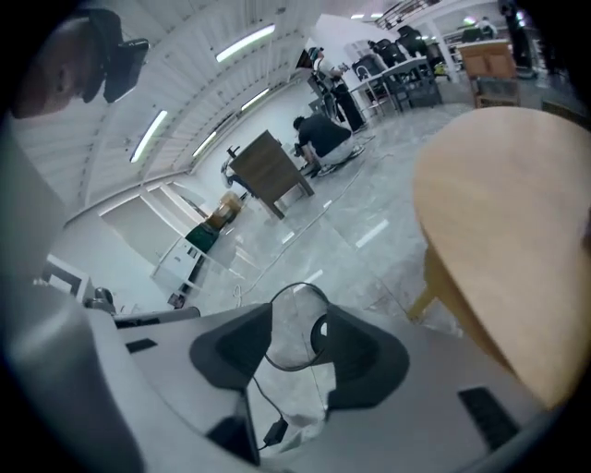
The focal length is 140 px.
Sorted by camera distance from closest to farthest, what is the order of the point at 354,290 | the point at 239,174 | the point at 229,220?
the point at 354,290 → the point at 239,174 → the point at 229,220

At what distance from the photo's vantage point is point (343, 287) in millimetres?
570

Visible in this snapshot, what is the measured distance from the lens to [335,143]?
1177mm

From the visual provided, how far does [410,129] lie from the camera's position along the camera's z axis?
1.05m

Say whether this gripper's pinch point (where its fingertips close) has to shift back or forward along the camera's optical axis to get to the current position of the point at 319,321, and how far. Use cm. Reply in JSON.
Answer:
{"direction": "forward", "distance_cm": 41.6}

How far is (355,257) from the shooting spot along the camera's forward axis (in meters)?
0.64

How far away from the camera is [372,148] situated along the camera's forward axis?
1270 mm

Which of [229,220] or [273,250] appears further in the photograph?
[229,220]

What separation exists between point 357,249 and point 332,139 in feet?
3.69

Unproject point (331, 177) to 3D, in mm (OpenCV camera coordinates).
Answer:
(339, -628, 1392)

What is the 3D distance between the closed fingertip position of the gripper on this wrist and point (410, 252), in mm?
586

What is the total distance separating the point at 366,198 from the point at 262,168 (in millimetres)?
895

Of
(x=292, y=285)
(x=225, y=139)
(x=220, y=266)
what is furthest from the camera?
(x=225, y=139)

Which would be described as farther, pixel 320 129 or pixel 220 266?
pixel 220 266

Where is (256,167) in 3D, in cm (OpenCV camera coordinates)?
(-37.8, -61.5, 113.2)

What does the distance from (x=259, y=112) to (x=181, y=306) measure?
6.41m

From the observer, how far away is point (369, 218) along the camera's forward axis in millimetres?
726

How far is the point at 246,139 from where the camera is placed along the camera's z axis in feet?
14.89

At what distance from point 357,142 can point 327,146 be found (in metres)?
0.82

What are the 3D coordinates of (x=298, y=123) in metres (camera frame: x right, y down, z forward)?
(-0.003, -1.321, 1.356)

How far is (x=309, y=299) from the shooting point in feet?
2.07

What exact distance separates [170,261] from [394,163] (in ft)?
10.90

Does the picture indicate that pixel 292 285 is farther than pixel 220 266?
No

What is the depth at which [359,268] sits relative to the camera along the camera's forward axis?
0.58 m

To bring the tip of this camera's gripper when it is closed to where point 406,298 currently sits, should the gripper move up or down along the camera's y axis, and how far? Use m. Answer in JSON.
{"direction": "down", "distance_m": 0.159}

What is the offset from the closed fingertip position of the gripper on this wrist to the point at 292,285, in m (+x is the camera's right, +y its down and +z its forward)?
(-0.014, 0.096, 0.307)

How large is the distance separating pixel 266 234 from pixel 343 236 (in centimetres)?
91.6
